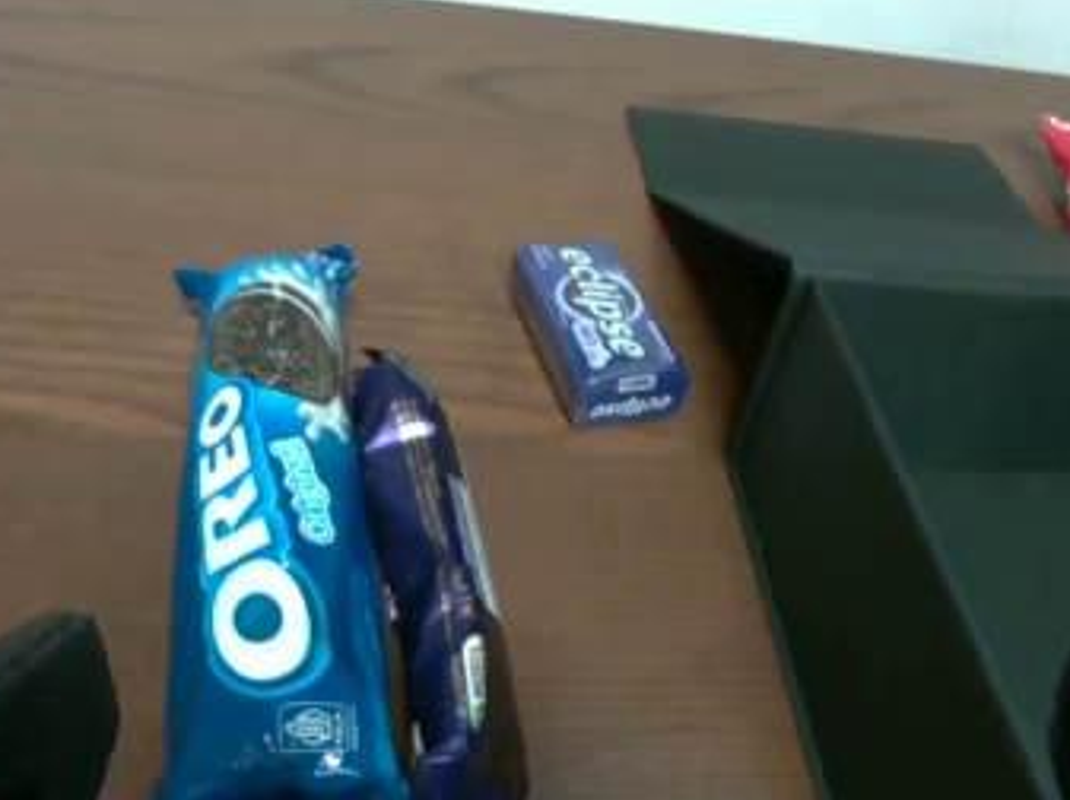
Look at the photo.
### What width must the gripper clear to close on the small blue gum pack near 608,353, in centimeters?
4.1

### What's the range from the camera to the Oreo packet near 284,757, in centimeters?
20.9

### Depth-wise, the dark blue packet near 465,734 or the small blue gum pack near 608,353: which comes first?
dark blue packet

